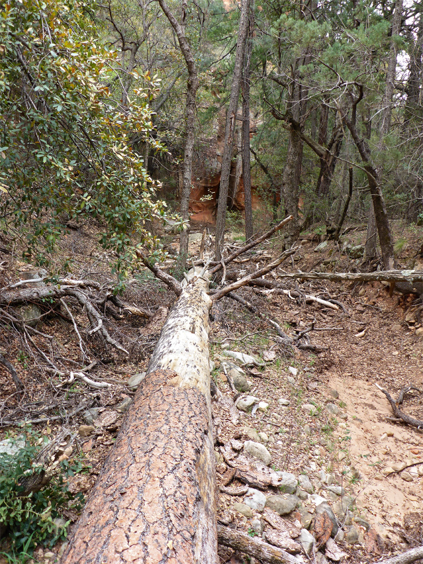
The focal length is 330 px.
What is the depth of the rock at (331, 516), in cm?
257.8
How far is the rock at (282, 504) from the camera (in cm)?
255.1
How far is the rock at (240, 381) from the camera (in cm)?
406.6
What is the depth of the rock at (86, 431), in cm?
283.4
